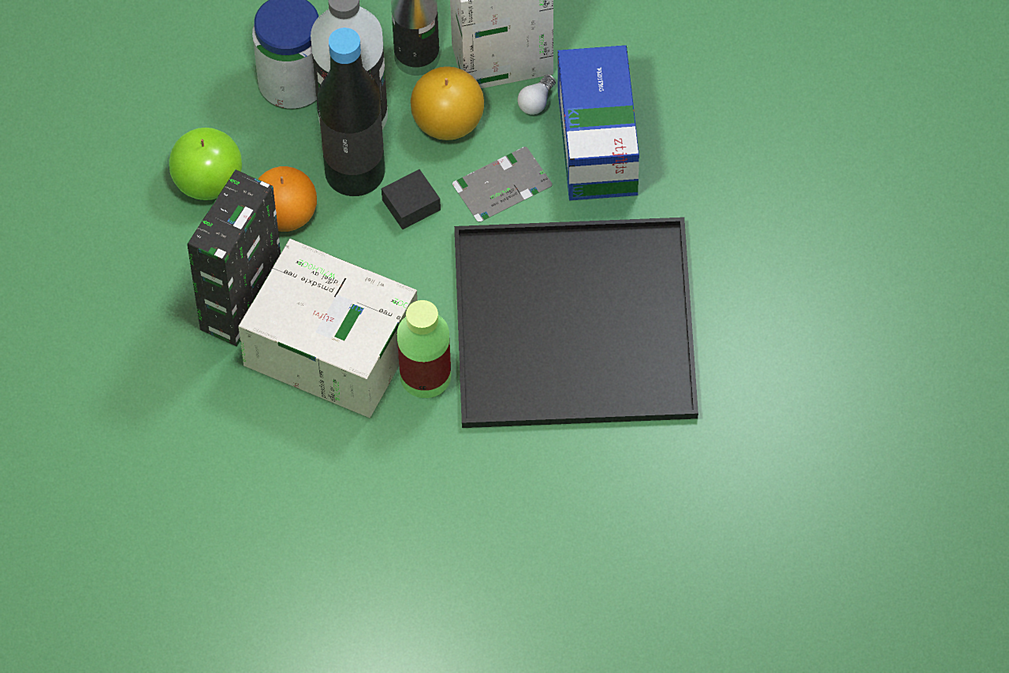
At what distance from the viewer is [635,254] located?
4.049 meters

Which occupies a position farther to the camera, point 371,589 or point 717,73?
point 717,73

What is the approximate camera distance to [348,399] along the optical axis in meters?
3.952

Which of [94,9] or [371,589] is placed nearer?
[371,589]

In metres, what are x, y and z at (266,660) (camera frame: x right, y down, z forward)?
(-0.222, 0.302, 3.837)

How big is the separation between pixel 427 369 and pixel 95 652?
1.357 feet

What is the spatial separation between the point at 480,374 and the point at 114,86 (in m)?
0.501

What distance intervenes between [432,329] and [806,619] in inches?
17.48

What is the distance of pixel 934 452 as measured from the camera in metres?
3.938

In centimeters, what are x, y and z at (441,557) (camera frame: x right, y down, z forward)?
(-5.9, 20.9, 388.8)

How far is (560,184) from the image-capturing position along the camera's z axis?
4.093 meters

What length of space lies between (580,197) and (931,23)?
1.360 feet

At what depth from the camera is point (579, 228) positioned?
4.062 metres

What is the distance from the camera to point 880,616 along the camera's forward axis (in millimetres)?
3852

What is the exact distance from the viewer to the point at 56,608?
152.21 inches

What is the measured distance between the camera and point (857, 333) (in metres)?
4.004

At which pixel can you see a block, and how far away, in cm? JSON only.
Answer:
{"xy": [411, 198], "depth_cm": 406.1}

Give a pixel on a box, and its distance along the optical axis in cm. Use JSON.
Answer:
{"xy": [597, 123], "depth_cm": 403.8}
